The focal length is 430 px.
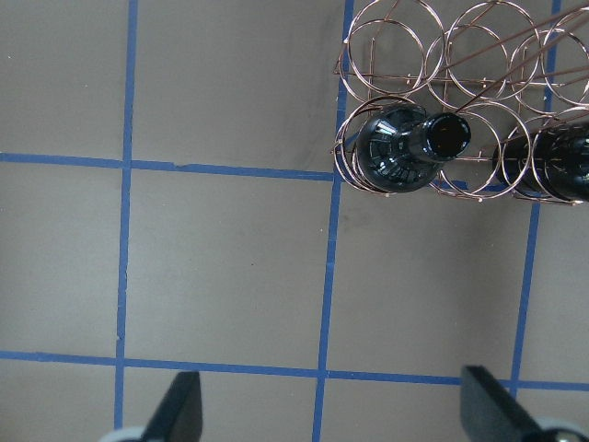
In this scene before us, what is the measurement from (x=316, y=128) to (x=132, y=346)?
13.50 inches

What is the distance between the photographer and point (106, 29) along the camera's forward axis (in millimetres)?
480

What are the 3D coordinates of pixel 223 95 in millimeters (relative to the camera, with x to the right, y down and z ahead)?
(-88, -141, 489)

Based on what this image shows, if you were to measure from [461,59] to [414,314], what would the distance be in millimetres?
303

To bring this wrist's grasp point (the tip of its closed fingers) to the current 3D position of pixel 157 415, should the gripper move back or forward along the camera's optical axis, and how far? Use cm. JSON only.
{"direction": "back", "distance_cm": 4.5}

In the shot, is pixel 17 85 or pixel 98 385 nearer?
pixel 17 85

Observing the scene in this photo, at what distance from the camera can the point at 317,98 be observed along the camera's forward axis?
49.1 cm

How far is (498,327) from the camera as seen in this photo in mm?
520

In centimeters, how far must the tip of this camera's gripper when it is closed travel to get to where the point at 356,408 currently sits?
41.3

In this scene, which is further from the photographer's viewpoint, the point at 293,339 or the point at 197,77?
the point at 293,339

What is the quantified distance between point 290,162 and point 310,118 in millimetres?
56

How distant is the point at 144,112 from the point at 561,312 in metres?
0.554

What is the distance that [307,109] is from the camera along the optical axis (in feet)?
1.614

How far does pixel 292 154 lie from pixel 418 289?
0.222m

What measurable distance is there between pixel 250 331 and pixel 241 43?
33.8 centimetres

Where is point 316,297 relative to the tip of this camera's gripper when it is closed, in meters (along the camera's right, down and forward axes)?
(0.009, 0.036, 0.354)

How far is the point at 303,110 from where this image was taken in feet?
1.614

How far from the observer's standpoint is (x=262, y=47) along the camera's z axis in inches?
19.06

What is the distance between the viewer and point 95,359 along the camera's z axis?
1.697ft

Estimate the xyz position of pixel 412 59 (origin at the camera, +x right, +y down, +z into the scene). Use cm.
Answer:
(12.9, -18.2, 48.8)

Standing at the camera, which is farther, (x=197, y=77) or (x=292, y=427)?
(x=292, y=427)

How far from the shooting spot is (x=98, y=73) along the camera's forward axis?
48.4 cm

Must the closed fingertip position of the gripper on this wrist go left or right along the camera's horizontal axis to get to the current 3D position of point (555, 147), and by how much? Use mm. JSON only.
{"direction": "right", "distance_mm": 213}

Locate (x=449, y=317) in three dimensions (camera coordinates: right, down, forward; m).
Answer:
(0.182, 0.121, 0.518)

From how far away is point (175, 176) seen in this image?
1.631ft
